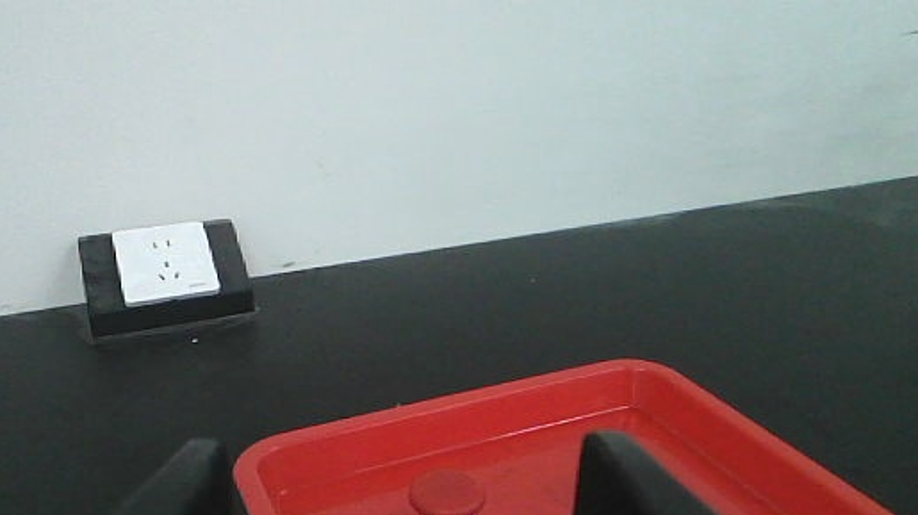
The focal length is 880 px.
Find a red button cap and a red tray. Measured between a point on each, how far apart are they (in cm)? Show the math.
Red button cap: at (448, 499), depth: about 43.7 cm
Red tray: at (321, 487), depth: about 57.6 cm
Offset across the image: about 8.1 cm
Depth offset = 57.6 - 43.7 = 13.9 cm
Distance = sqrt(offset across the image^2 + depth offset^2) = sqrt(8.1^2 + 13.9^2) = 16.1 cm
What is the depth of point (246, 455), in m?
0.560
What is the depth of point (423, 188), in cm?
97.1
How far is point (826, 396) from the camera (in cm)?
68.4
